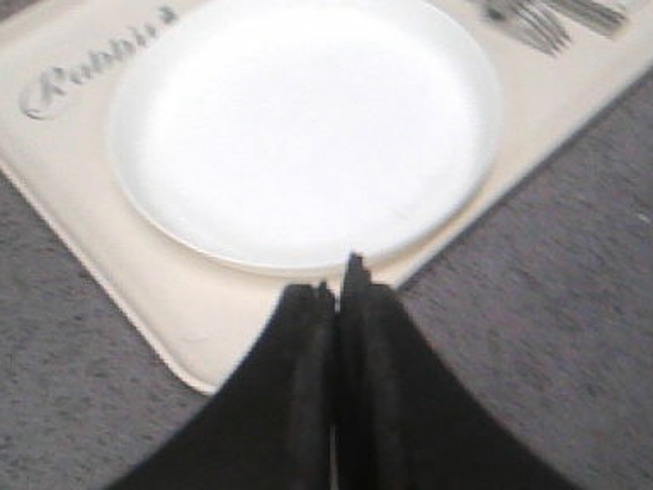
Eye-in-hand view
Work out how far the spot at pixel column 62, row 313 is from the camera's viewpoint. In centimeters, please. Answer in JSON.
Answer: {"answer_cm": 36.0}
Depth of the spot at pixel column 478, row 296 from the viewer, in centimeters? Answer in JSON.
Answer: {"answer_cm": 34.5}
Estimate the distance from the camera to the spot at pixel column 272, row 106. In centimeters, please. Answer in JSON.
Answer: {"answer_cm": 41.3}
